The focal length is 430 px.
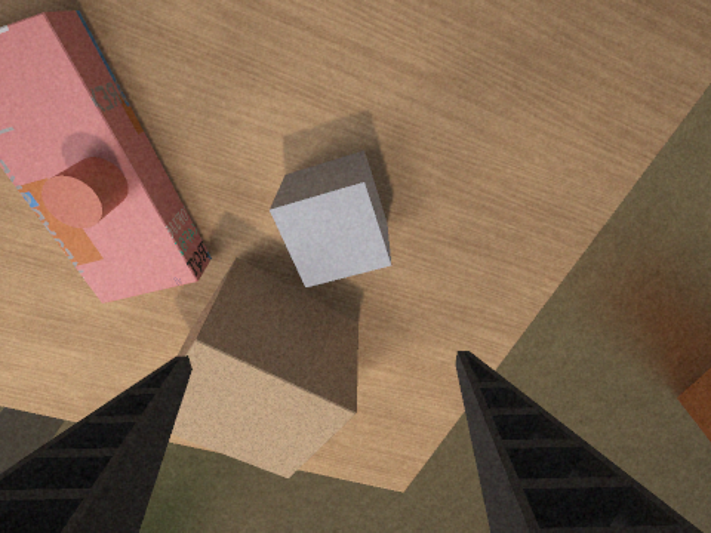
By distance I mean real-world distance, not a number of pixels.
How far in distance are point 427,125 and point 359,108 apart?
4.5 cm

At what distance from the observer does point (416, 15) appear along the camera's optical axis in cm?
24.2

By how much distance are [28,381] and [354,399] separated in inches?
12.89

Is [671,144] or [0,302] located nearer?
[0,302]

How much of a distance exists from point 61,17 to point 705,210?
1602 mm

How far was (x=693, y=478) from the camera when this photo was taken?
6.586 feet

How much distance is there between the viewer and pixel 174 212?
0.961 ft

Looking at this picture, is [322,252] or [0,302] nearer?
[322,252]

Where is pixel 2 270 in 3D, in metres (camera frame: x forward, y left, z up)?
(0.341, 0.276, -0.003)

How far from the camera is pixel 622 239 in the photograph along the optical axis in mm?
1328

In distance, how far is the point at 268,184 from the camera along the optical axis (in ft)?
0.977

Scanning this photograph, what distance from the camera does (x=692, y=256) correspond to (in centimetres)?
135.7

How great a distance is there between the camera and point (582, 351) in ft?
5.199

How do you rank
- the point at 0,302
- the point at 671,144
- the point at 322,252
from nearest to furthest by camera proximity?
1. the point at 322,252
2. the point at 0,302
3. the point at 671,144

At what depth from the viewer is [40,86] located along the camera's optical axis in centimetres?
23.6

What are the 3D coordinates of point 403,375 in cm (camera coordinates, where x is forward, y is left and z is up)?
(39.5, -4.5, -10.1)

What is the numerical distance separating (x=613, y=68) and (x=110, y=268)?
349 millimetres
